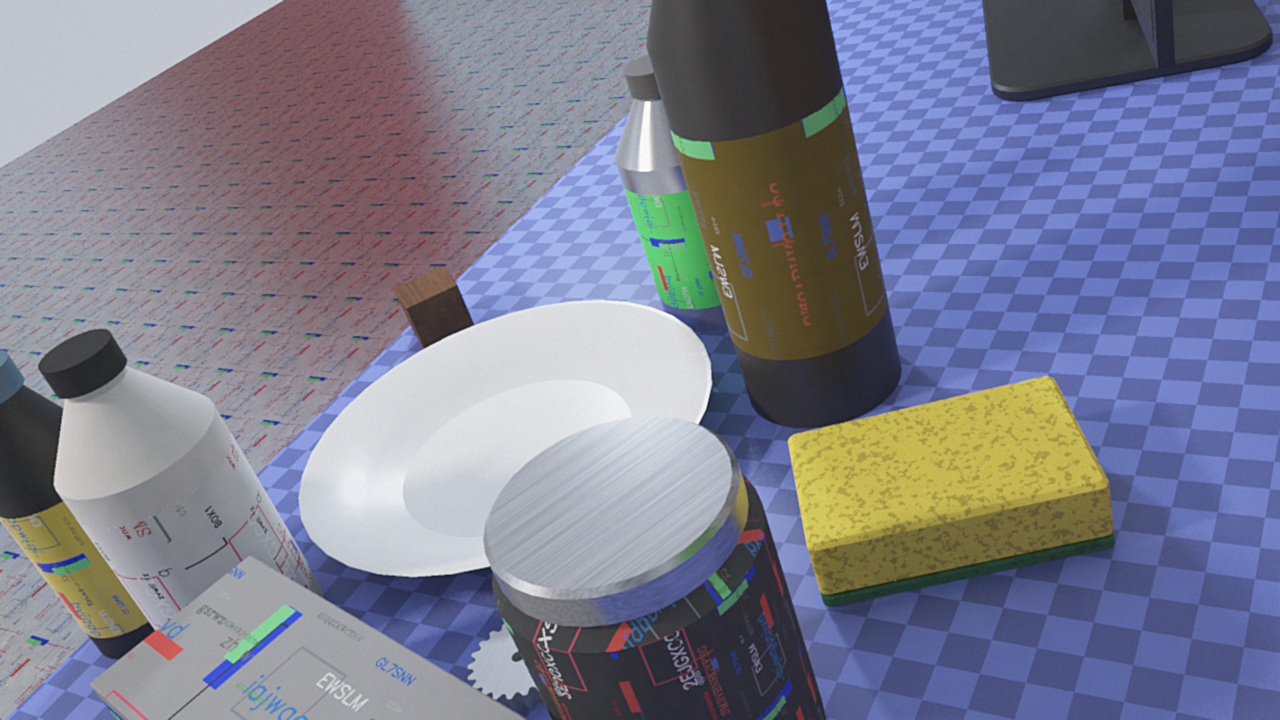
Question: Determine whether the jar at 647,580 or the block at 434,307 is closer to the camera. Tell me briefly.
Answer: The jar.

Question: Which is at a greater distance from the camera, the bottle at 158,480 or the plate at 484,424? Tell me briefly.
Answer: My answer is the plate.

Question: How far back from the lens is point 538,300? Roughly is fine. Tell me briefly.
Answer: About 74 cm from the camera.

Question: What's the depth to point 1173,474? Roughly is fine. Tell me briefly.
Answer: 47 cm, roughly.

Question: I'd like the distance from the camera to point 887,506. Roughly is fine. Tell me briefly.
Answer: Maybe 45 cm.

